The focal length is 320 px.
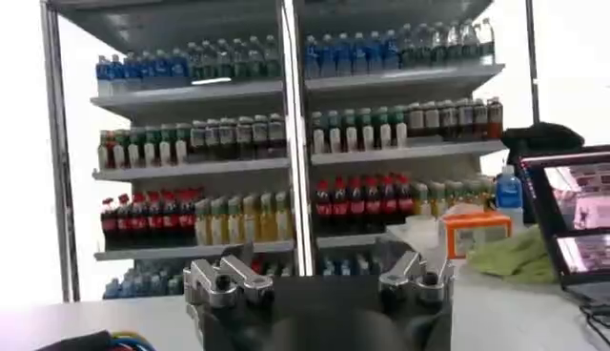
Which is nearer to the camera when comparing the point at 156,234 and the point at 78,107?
the point at 156,234

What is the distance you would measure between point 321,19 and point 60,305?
1.555m

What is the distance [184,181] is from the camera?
170.2 cm

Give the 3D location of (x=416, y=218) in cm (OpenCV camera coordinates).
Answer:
(37.7, 13.0, 110.7)

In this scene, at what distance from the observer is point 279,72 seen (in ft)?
4.775

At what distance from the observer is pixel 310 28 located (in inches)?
65.67

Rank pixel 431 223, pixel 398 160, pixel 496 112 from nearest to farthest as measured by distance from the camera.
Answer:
pixel 431 223
pixel 496 112
pixel 398 160

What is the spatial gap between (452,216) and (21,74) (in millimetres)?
2690

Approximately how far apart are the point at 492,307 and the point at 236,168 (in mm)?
1130

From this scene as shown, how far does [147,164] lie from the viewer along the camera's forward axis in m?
1.431

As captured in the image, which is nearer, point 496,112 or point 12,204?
point 496,112

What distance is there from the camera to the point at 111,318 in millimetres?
544

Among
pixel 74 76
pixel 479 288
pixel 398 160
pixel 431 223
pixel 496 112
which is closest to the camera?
pixel 479 288

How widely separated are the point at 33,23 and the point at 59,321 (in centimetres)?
239.2

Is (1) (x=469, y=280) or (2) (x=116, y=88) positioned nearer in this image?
(1) (x=469, y=280)

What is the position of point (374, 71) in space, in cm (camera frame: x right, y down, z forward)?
(30.0, -50.6, 144.6)

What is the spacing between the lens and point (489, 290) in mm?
557

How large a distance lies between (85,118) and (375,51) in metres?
1.860

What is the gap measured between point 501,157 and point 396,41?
809 millimetres

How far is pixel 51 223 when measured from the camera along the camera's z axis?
2.065 m

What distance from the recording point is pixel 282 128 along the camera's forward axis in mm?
1426

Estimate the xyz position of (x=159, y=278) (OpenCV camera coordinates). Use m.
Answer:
(-0.669, 0.432, 1.408)

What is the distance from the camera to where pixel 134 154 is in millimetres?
1427
